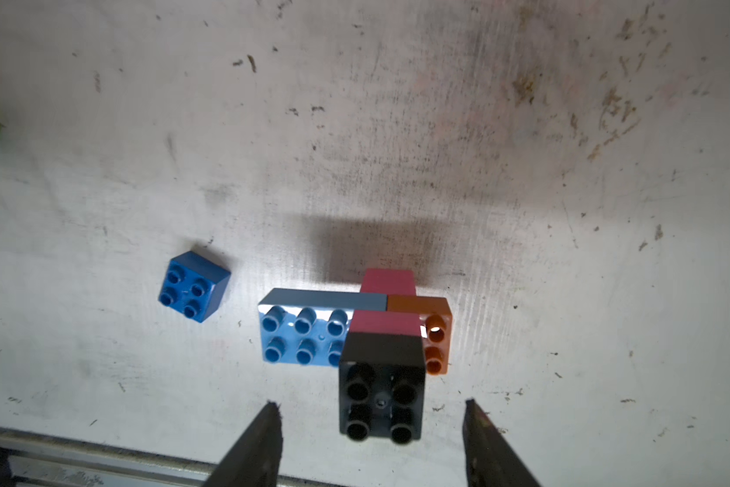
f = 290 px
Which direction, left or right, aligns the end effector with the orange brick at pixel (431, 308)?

right

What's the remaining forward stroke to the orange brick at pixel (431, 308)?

2.1 in

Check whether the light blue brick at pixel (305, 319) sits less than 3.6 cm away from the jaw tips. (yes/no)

no

